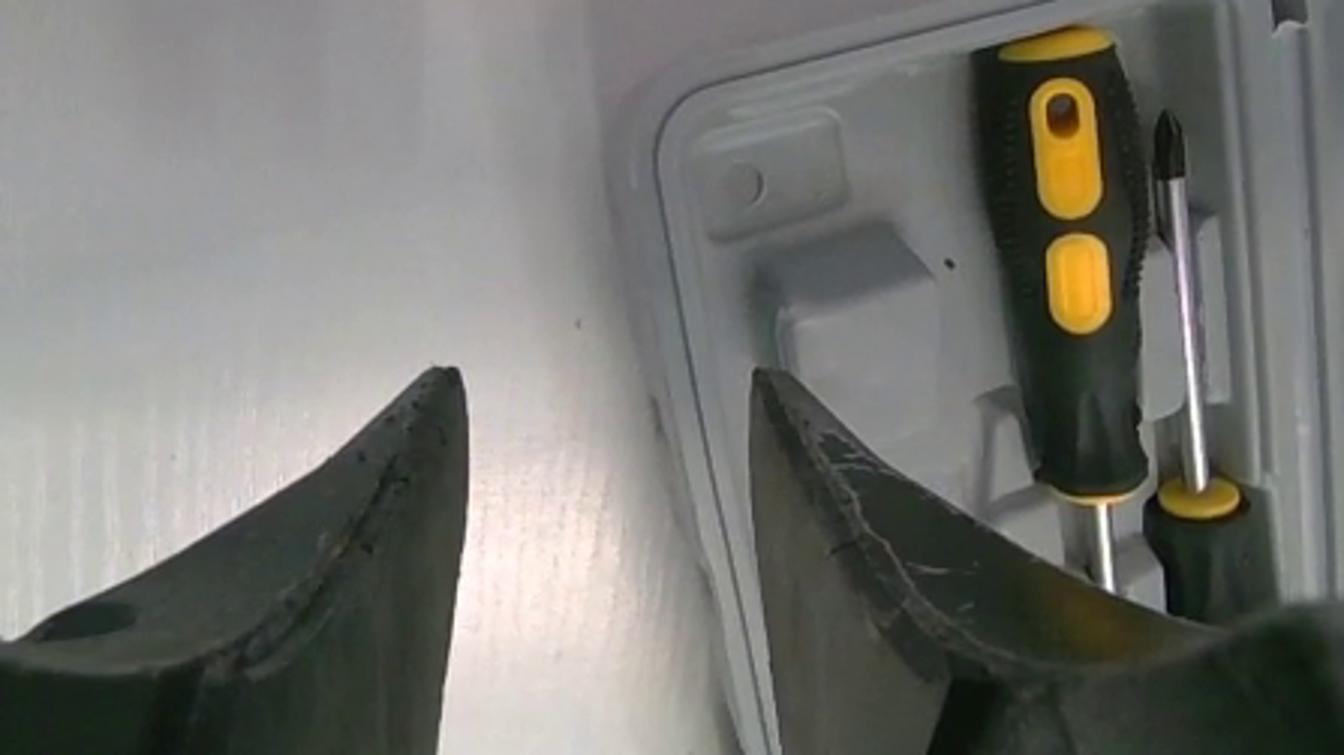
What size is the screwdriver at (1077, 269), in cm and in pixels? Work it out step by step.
True span ≈ 8.4 cm
Endpoints: (1042, 38), (1113, 505)
Apparent span = sqrt((1113 - 1042)^2 + (505 - 38)^2) = 472 px
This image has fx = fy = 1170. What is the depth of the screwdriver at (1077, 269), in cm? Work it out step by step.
Depth = focal length * true span / apparent span = 1170 * 8.4 / 472 = 20.8 cm
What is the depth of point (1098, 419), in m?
0.20
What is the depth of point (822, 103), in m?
0.19
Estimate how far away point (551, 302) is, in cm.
19.1
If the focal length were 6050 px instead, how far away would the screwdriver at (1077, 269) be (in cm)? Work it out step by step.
Depth = focal length * true span / apparent span = 6050 * 8.4 / 472 = 107.7 cm
